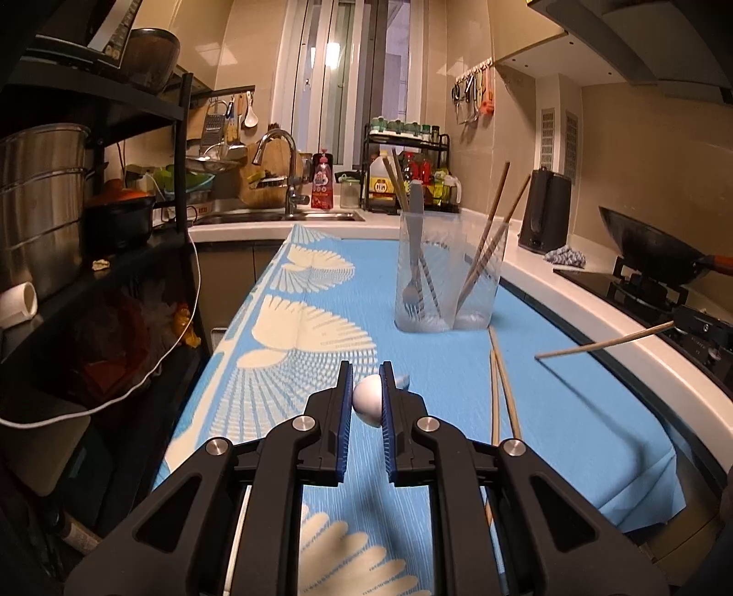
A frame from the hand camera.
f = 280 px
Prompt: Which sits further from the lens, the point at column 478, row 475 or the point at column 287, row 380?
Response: The point at column 287, row 380.

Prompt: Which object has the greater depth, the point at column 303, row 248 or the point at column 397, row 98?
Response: The point at column 397, row 98.

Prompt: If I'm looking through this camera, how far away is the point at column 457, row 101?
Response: 1.041 metres.

